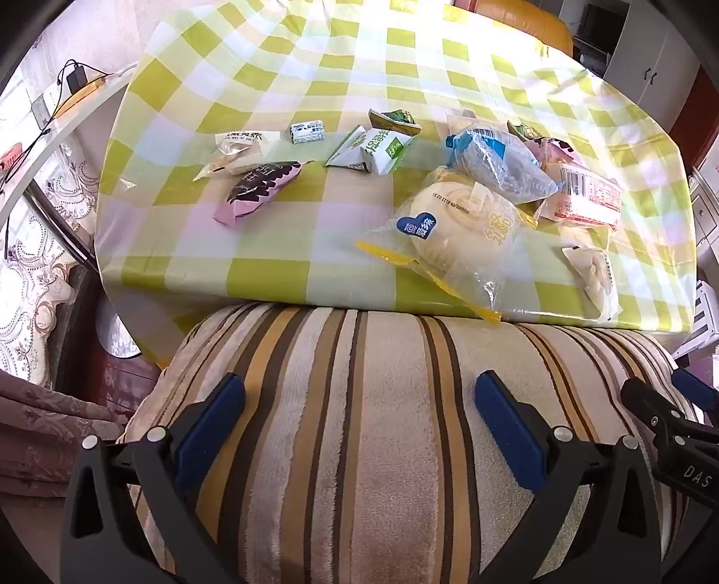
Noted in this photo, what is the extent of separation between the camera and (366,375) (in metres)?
0.12

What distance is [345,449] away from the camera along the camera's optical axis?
0.09m

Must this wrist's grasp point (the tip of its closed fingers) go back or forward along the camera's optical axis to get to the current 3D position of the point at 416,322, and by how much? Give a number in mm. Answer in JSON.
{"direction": "forward", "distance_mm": 23}

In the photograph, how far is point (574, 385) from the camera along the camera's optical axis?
0.350 ft

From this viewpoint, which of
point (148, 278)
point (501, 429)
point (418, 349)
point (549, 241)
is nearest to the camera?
point (501, 429)

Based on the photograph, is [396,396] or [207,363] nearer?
[396,396]

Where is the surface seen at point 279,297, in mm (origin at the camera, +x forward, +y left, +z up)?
(174, 52, 1)

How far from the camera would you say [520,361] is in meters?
0.12

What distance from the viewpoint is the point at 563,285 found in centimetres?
18.8

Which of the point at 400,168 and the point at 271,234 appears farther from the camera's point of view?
the point at 400,168

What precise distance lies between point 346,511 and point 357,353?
73 millimetres

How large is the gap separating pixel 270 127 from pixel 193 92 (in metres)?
0.12

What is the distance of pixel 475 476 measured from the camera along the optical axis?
7.7 centimetres

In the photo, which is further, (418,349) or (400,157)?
(400,157)

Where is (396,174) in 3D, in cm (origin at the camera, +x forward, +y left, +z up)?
(22.6, -3.2, 11.0)

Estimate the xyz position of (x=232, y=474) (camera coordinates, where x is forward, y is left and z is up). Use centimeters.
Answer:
(7.8, 4.7, -6.4)

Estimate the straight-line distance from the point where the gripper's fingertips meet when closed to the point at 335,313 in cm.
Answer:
4.7

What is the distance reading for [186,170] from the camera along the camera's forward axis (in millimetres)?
217

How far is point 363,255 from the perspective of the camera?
185 millimetres

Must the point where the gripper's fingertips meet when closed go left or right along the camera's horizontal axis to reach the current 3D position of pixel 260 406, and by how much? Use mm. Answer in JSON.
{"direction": "left", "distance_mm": 42}

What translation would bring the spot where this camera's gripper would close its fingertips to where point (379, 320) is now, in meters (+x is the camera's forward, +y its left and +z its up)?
(0.025, -0.011, 0.022)

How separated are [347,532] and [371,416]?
0.153ft

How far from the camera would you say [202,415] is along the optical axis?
76 mm

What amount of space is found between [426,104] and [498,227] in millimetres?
271

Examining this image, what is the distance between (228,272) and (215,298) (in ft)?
0.07

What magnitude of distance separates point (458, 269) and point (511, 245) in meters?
0.04

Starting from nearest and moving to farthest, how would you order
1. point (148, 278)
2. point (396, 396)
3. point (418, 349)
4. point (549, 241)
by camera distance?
point (396, 396) < point (418, 349) < point (148, 278) < point (549, 241)
